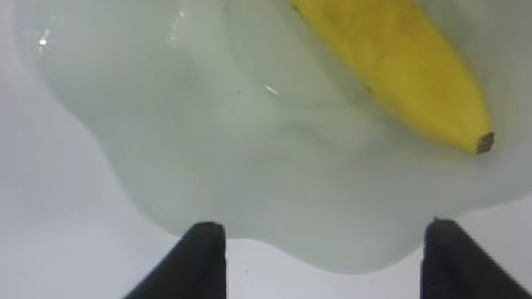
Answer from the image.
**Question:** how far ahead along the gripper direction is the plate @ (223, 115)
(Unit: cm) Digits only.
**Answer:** 16.4

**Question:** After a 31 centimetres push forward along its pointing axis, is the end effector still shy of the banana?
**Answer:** No.

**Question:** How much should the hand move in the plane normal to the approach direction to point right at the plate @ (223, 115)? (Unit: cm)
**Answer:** left by 4.3, then down by 3.6

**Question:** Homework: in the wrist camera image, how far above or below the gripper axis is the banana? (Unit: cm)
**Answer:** up by 1.8

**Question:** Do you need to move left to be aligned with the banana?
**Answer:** No.

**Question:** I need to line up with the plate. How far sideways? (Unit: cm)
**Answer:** left by 4.3

